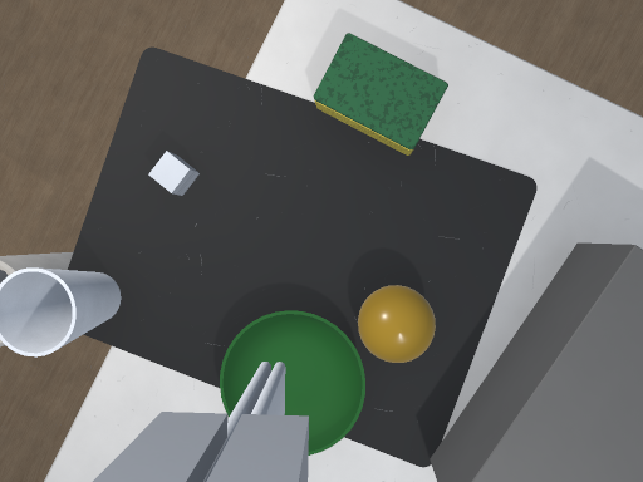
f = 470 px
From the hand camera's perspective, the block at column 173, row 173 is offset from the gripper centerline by 10.7 cm up.
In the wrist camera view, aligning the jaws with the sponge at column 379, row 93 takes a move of 5.8 cm right and 17.4 cm up.
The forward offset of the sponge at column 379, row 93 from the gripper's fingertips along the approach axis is 26.0 cm.
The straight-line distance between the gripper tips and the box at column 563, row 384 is 27.8 cm.
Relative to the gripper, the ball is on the right.
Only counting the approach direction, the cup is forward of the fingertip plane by 27.0 cm.
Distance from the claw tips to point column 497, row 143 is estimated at 36.4 cm.
